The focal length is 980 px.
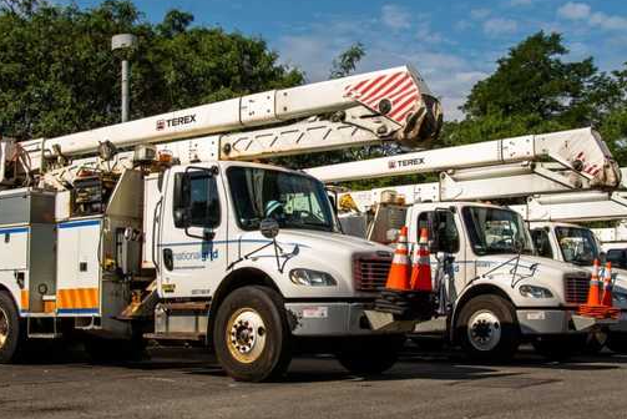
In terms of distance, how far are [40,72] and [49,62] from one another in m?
0.39

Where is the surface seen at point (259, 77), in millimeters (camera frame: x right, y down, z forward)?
(-1732, -4255, 31838)

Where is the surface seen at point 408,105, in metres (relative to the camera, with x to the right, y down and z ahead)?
(1.17, -1.28, 12.05)

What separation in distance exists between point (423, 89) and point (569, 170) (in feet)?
18.4

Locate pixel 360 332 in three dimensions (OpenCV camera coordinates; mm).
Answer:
(519, 1343, 10760)

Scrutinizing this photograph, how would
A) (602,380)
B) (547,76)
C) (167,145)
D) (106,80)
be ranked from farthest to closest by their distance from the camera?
(547,76) → (106,80) → (167,145) → (602,380)

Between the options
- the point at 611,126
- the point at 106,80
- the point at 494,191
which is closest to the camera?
the point at 494,191

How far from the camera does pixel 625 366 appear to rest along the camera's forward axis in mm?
14334

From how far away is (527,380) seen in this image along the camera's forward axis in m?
11.3

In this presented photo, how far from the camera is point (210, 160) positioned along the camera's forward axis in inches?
540

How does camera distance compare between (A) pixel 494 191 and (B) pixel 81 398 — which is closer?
(B) pixel 81 398

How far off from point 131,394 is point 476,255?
7.05 metres

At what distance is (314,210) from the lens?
40.0 feet

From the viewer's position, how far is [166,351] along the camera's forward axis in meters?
17.5

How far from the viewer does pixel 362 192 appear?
17.9m

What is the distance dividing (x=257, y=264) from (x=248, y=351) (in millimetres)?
958

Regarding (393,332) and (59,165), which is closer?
(393,332)

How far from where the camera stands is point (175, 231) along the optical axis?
12150 millimetres

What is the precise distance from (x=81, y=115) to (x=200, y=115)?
14233 mm

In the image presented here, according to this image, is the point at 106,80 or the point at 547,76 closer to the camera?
the point at 106,80

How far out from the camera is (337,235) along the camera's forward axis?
11726 millimetres

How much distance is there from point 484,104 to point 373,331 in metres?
56.3

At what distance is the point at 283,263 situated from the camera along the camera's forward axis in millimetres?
10855
